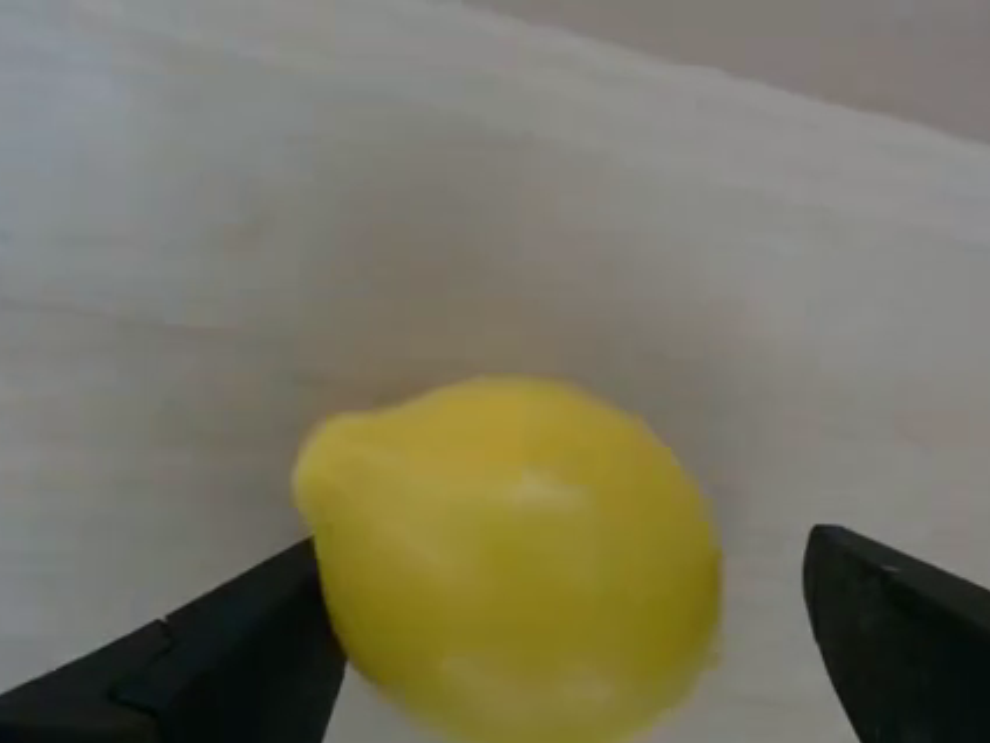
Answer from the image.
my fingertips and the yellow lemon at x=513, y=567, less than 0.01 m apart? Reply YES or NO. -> NO.
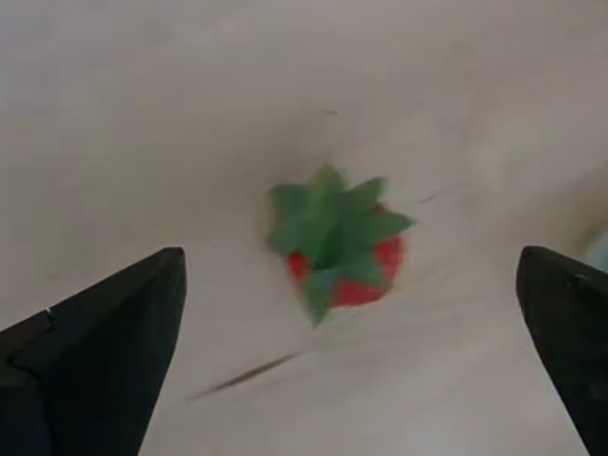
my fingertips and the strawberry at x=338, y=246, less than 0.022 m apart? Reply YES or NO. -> NO.
